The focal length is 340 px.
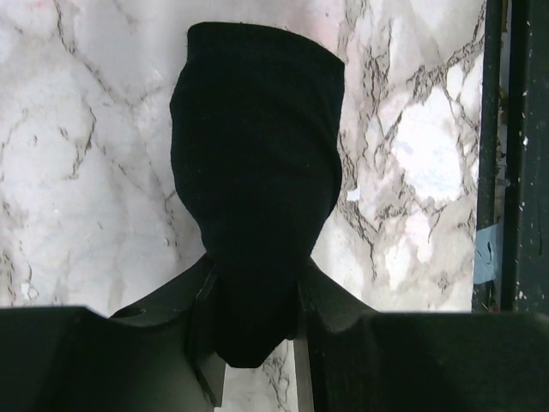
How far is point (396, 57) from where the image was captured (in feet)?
0.535

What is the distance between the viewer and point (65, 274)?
13.8 centimetres

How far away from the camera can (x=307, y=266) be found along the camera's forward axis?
0.351 feet

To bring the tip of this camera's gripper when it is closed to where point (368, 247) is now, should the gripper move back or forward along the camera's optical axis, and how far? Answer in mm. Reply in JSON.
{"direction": "forward", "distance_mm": 19}

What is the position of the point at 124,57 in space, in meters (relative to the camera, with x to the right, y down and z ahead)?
(-0.062, -0.063, 0.137)

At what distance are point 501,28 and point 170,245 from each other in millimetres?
205

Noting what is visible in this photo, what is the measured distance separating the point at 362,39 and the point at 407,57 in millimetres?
25

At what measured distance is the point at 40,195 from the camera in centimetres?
13.4

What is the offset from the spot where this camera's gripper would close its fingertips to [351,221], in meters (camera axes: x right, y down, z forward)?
(0.043, -0.013, 0.016)

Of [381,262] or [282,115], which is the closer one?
[282,115]

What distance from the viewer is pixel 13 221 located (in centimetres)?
13.3

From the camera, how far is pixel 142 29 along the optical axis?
13.7 cm

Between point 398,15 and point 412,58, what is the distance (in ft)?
0.071

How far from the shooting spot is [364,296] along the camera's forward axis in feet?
0.556

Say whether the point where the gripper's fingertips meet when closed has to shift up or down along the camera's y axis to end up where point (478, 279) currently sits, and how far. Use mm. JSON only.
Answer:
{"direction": "down", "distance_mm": 24}

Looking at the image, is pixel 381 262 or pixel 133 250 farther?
pixel 381 262

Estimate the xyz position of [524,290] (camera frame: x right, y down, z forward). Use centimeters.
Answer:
(14.5, 4.7, 19.5)

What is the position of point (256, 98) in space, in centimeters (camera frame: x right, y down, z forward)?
(-0.6, -3.3, 9.9)

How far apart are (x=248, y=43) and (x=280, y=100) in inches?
0.75

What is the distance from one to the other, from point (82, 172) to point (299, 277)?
101mm

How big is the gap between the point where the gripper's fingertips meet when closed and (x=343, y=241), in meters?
0.042

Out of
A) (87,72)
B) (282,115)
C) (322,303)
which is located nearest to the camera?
(322,303)

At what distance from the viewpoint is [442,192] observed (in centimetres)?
17.5

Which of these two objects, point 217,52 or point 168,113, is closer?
point 217,52

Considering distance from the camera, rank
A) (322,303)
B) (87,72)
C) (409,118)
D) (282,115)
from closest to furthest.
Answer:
(322,303), (282,115), (87,72), (409,118)

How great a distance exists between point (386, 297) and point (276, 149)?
4.38 inches

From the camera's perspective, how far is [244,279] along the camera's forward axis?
0.327 ft
